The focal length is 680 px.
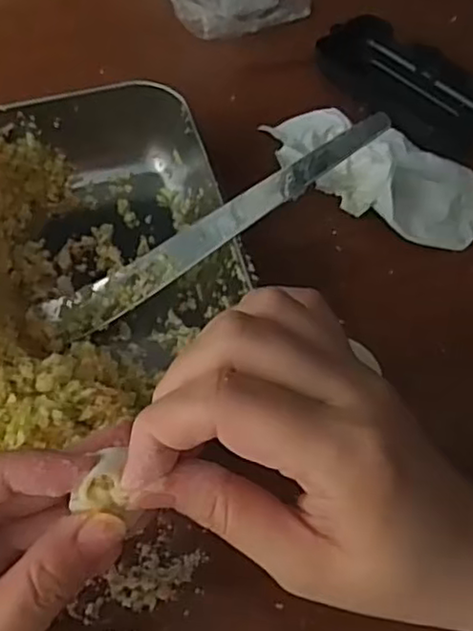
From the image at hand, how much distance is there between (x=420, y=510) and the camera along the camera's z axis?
20.0 centimetres

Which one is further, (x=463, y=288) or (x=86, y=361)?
(x=463, y=288)

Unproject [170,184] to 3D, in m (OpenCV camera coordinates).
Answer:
(-0.036, -0.073, 0.376)

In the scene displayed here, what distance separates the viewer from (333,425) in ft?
0.615

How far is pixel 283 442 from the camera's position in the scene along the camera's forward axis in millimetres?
187

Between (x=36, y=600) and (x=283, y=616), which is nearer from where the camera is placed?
(x=36, y=600)

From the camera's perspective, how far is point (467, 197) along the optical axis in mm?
361

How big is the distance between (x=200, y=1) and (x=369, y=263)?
210 mm

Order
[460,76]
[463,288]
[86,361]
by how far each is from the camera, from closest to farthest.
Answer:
1. [86,361]
2. [463,288]
3. [460,76]

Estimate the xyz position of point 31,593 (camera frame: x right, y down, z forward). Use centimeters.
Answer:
(-5.9, 7.9, 19.7)

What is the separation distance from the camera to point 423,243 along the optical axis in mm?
346

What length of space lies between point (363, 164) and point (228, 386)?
199mm

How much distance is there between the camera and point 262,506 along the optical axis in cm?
20.9

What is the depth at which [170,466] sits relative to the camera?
8.10 inches

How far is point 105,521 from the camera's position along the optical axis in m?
0.208

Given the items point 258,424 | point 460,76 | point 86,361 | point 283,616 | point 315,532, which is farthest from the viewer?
point 460,76

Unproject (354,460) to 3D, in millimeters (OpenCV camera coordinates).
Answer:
(33, 40, 186)

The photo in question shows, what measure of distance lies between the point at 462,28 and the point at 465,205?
160mm

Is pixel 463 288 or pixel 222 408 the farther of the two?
pixel 463 288

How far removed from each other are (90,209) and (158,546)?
183 millimetres

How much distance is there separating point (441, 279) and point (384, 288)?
0.104ft

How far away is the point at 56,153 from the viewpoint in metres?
0.372

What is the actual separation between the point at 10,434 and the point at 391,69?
0.302 metres
